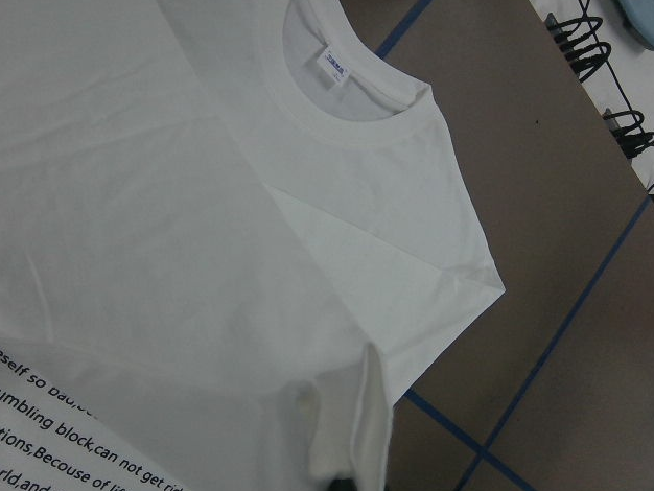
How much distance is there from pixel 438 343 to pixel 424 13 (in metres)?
0.318

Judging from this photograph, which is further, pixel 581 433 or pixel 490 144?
pixel 581 433

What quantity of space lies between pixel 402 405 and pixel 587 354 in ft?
0.933

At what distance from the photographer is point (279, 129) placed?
0.407 metres

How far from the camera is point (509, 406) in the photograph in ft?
1.887

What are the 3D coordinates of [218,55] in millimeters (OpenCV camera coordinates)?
(-84, -147, 378)

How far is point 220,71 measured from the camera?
380mm

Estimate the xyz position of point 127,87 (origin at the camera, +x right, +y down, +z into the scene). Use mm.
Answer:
(-143, -114, 350)

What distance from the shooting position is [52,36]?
329 millimetres

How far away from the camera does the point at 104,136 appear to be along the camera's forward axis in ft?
1.126

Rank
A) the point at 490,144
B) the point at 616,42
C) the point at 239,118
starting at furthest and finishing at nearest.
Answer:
the point at 616,42, the point at 490,144, the point at 239,118

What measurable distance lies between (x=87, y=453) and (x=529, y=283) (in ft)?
1.556

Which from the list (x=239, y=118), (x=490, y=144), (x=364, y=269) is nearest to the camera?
(x=239, y=118)

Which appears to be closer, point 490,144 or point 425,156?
point 425,156

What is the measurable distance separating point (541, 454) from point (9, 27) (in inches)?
27.35

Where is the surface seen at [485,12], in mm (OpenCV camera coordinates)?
(157, -232, 484)

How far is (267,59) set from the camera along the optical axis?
15.57 inches

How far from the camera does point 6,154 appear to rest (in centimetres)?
32.2

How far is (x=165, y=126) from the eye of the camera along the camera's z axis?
360mm

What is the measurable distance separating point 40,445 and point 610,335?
65.3 cm

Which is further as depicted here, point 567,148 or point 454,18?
point 567,148

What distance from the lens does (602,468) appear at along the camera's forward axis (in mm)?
673

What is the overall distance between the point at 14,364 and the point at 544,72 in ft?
1.853
